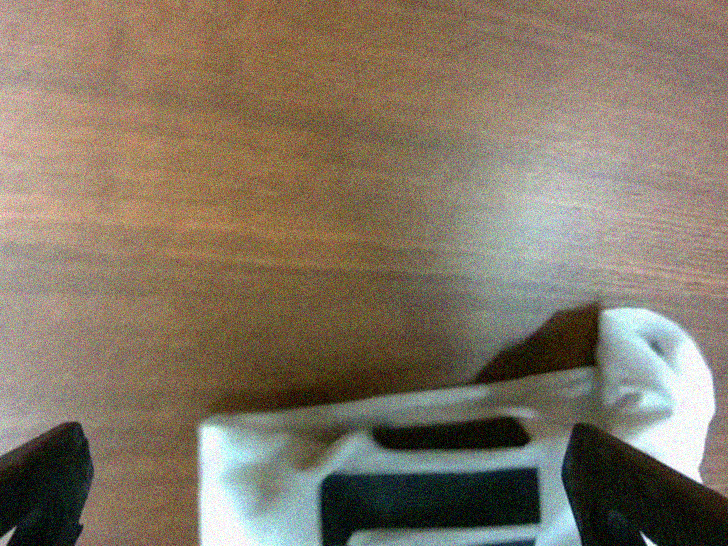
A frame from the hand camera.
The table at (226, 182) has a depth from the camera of 17.7 centimetres.
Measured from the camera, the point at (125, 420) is 17.9 centimetres away.
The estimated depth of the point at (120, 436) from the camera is 17.9 centimetres.
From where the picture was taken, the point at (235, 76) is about 17.1 centimetres away.
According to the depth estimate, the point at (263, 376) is 19.6 centimetres from the camera.
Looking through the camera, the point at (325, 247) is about 19.5 centimetres away.
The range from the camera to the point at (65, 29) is 15.0 centimetres.
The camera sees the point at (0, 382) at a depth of 16.1 centimetres.
